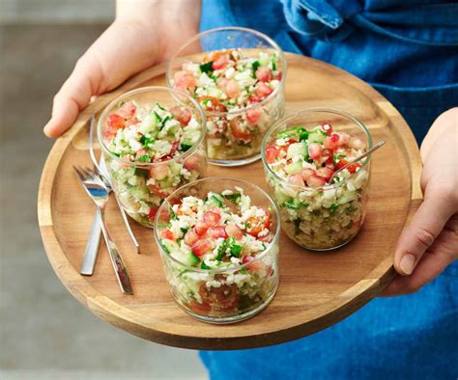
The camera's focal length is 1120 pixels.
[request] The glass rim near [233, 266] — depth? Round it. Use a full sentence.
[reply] Seen from the camera, the glass rim near [233, 266] lies at a depth of 77 centimeters.
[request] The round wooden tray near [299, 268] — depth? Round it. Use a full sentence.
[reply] Seen from the camera, the round wooden tray near [299, 268] lies at a depth of 85 centimeters.
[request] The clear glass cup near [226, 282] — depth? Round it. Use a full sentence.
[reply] Seen from the camera, the clear glass cup near [226, 282] lies at a depth of 78 centimeters.
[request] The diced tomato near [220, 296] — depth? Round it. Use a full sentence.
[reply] Seen from the camera, the diced tomato near [220, 296] lies at a depth of 79 centimeters.
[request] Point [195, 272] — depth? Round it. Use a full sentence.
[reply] Seen from the camera, point [195, 272] lies at a depth of 78 centimeters.
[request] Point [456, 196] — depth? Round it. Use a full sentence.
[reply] Seen from the camera, point [456, 196] lies at a depth of 86 centimeters.
